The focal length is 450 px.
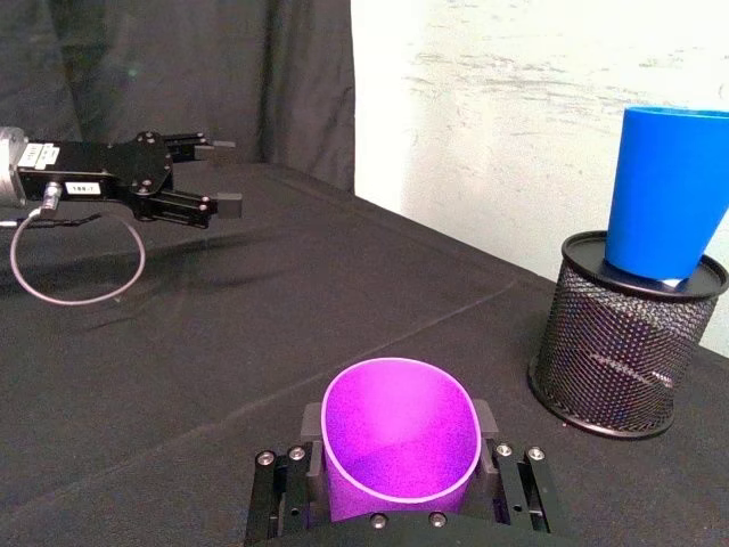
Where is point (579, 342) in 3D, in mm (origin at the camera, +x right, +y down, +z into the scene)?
(123, 39, 255)

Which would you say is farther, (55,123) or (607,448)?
(55,123)

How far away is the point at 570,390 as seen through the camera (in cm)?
26.7

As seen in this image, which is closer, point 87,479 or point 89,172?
point 87,479

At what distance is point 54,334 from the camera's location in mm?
336

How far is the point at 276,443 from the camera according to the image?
0.250m

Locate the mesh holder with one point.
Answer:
(621, 342)

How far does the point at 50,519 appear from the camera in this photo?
206mm

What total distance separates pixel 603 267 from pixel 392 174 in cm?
84.5

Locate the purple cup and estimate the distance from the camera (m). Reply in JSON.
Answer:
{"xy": [400, 486], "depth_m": 0.177}

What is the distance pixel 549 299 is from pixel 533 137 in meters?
0.412

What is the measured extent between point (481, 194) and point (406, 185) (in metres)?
0.225

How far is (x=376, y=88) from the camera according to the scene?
3.371ft

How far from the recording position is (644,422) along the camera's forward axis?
0.259m

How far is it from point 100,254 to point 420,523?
0.465 m

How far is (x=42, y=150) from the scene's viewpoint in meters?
0.323

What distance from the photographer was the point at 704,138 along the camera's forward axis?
0.646ft

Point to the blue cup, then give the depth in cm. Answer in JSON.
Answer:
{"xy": [668, 188], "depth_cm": 21.3}

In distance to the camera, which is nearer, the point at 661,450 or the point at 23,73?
the point at 661,450

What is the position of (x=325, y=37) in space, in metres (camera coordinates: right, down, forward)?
(-0.072, -0.445, 0.838)
